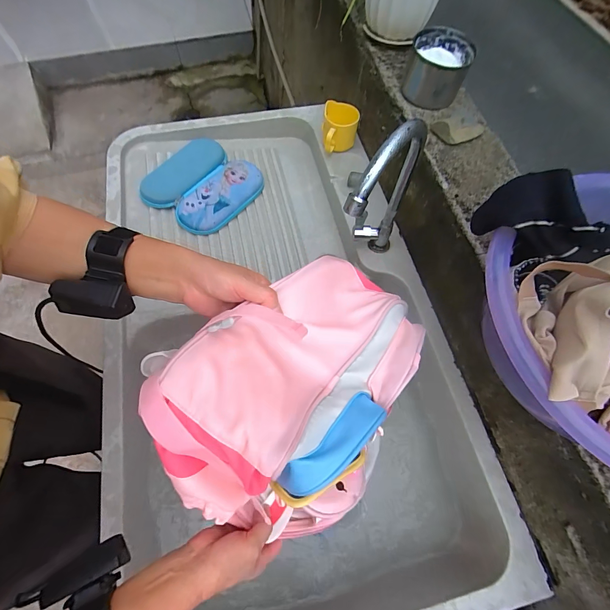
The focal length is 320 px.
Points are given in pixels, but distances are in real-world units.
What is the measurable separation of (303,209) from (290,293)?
43.0 centimetres

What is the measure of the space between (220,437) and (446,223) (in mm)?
452

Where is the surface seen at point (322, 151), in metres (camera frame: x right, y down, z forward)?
(0.039, -0.347, 0.726)

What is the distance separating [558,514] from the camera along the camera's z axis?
1.287ft

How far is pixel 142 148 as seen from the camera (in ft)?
2.37

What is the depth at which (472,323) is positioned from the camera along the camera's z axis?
1.634 feet

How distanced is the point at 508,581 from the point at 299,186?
772 mm

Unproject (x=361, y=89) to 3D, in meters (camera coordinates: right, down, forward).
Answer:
(0.121, -0.466, 0.691)

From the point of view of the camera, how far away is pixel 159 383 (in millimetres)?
267

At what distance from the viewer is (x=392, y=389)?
35.1cm

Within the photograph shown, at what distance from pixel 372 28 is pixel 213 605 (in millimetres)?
1079

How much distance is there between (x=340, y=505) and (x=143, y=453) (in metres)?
0.33

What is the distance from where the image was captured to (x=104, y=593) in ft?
1.00

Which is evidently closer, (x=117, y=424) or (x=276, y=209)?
(x=117, y=424)

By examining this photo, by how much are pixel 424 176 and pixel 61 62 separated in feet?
6.74

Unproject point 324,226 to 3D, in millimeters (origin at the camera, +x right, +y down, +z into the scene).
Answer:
(43, -176, 716)

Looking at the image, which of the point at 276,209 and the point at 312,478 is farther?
the point at 276,209

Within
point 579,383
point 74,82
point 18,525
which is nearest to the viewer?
point 579,383

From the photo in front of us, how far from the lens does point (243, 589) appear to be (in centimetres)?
49.1

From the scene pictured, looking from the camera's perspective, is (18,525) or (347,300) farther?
(18,525)

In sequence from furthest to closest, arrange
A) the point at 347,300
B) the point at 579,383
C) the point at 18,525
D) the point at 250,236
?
the point at 250,236 → the point at 18,525 → the point at 347,300 → the point at 579,383

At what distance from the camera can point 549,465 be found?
393 millimetres

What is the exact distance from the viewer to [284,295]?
35.1cm
